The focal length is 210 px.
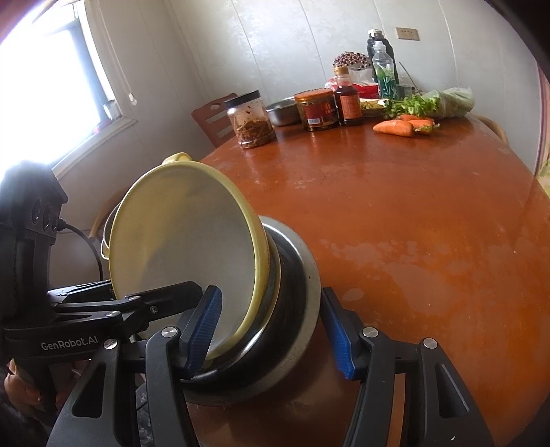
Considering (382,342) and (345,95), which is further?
(345,95)

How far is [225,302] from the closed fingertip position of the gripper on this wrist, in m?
0.033

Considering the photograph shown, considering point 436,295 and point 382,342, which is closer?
point 382,342

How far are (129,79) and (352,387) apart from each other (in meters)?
1.451

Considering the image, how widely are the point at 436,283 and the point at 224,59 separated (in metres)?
1.559

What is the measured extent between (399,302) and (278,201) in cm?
19.7

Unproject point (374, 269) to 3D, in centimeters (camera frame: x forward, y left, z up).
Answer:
(16.6, -8.8, -2.9)

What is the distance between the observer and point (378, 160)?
29.1cm

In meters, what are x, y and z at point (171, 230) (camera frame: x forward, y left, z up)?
(0.144, 0.073, 0.003)

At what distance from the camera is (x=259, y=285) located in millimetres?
98

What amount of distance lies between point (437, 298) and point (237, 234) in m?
0.162

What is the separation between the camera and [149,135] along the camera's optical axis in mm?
984

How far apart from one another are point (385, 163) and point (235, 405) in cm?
35.0

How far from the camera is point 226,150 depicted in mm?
559

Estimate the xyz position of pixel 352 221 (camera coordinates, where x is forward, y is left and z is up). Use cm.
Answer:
(21.4, -8.7, 1.4)

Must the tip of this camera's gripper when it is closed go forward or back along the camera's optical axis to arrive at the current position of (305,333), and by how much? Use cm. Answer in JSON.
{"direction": "back", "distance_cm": 2.7}

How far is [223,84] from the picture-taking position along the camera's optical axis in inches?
46.33

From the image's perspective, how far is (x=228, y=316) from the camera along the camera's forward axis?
0.416ft

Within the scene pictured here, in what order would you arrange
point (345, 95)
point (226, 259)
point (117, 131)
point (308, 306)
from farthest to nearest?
1. point (117, 131)
2. point (345, 95)
3. point (226, 259)
4. point (308, 306)

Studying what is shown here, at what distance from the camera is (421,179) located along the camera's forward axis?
0.751 ft

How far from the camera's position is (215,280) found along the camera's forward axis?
5.57 inches

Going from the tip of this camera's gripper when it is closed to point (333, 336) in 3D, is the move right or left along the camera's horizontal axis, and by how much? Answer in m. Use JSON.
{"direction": "right", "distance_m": 0.027}

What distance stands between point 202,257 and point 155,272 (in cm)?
4.0

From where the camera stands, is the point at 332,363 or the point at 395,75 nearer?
the point at 332,363

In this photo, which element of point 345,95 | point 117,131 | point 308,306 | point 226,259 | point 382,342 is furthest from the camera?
point 117,131

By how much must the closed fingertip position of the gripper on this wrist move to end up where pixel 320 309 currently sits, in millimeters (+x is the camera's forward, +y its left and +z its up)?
(-20, -26, -4)

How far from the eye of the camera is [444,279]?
131mm
